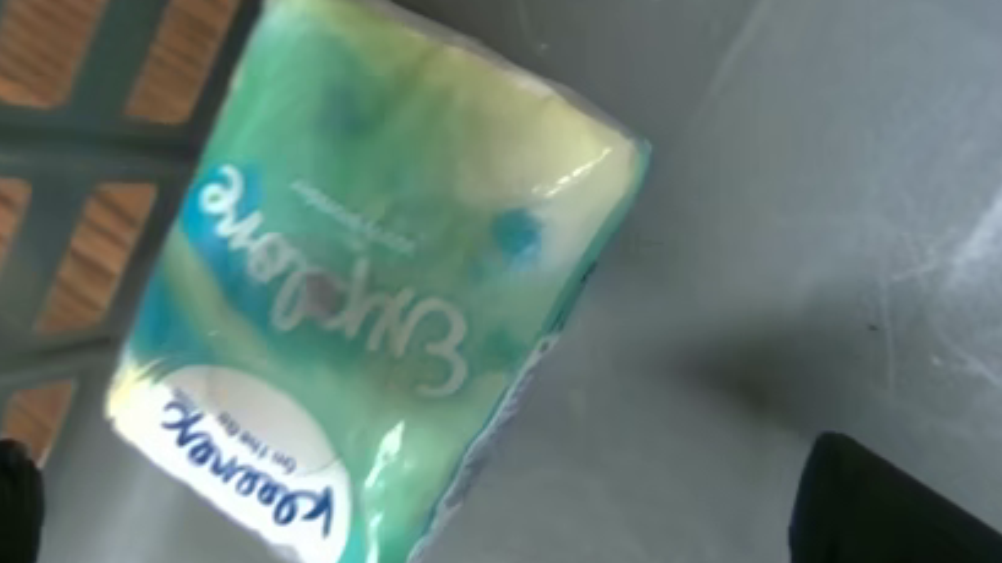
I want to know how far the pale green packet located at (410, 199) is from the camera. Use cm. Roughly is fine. roughly 10 cm
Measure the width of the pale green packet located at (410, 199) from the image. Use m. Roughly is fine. roughly 0.05 m
